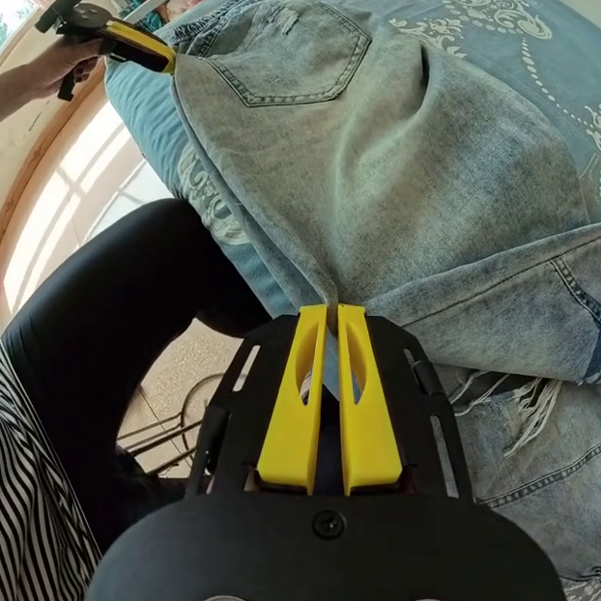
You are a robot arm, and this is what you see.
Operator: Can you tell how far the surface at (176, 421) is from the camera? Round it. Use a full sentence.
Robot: The surface at (176, 421) has a depth from the camera of 31 in.
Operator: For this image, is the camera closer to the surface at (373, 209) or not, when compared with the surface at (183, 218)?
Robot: Yes.
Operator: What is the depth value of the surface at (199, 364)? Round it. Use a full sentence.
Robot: Seen from the camera, the surface at (199, 364) lies at a depth of 30 in.
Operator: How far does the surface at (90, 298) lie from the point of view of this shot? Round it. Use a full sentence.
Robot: The z-distance from the camera to the surface at (90, 298) is 8 in.
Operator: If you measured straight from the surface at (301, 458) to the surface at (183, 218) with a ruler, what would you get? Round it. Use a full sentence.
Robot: The actual distance between the surface at (301, 458) and the surface at (183, 218) is close to 10 in.
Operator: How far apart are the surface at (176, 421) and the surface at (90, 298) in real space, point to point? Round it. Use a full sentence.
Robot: The segment joining the surface at (176, 421) and the surface at (90, 298) has a length of 29 in.
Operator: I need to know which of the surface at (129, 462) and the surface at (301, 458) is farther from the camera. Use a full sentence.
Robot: For the surface at (129, 462) versus the surface at (301, 458), the deeper object is the surface at (129, 462).
